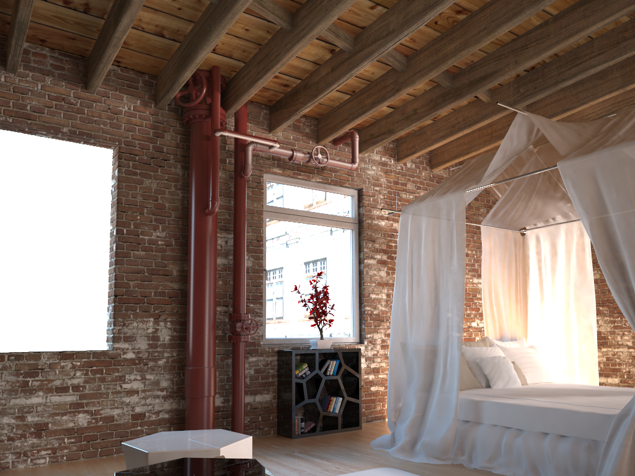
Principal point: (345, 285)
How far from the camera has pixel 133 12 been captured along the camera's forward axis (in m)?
3.67

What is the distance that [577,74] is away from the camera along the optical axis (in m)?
4.82

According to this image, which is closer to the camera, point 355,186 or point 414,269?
point 414,269

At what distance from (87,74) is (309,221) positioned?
8.22 feet

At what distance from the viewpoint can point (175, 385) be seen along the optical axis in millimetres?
4911

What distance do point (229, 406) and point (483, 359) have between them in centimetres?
241

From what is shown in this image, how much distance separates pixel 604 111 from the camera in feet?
19.1

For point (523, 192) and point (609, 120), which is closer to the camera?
point (609, 120)

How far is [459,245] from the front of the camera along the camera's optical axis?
4.30m

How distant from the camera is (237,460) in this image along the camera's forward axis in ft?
7.23

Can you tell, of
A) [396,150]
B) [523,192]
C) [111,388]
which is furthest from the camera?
[396,150]

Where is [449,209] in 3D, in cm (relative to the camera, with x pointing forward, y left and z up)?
(442, -85, 61)

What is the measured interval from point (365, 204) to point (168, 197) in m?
2.31

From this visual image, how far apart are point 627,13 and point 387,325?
3.80 metres

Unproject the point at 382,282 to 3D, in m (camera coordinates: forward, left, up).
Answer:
(6.44, -0.45, 0.03)

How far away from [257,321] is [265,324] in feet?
0.49

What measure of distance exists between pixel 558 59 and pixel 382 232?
257 centimetres

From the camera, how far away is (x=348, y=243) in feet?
20.7

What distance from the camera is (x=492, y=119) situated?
18.4 feet

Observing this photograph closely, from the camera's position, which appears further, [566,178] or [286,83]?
[286,83]

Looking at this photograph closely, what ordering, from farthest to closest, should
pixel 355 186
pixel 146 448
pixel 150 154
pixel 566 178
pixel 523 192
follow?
1. pixel 355 186
2. pixel 523 192
3. pixel 150 154
4. pixel 566 178
5. pixel 146 448

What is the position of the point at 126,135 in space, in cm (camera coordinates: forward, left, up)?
(483, 194, 132)

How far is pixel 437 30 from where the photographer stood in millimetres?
4486
